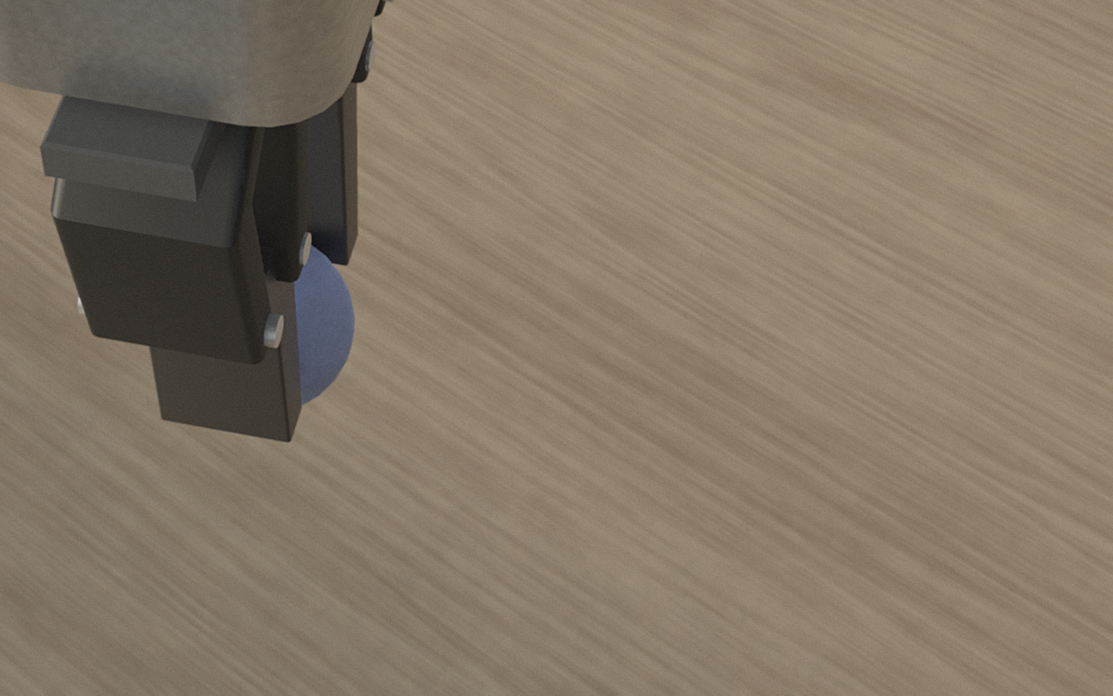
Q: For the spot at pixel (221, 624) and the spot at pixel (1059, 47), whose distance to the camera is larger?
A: the spot at pixel (1059, 47)
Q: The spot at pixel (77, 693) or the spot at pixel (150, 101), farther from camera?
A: the spot at pixel (77, 693)
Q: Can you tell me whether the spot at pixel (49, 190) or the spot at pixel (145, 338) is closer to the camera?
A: the spot at pixel (145, 338)
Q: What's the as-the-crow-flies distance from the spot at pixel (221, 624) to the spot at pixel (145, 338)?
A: 3.6ft
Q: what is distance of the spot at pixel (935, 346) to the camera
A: 5.2ft
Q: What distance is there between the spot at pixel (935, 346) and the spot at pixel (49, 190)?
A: 1.9ft
